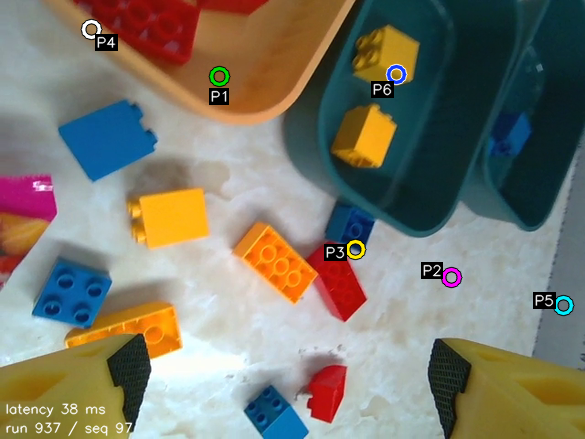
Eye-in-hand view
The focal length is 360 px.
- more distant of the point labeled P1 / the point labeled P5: The point labeled P5.
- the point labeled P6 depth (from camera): 0.293 m.
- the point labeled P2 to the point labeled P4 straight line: 0.423 m.
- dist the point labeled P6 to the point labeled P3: 0.148 m.
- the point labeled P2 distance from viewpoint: 0.431 m.
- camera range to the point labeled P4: 0.153 m.
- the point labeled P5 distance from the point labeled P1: 0.692 m.
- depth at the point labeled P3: 0.309 m.
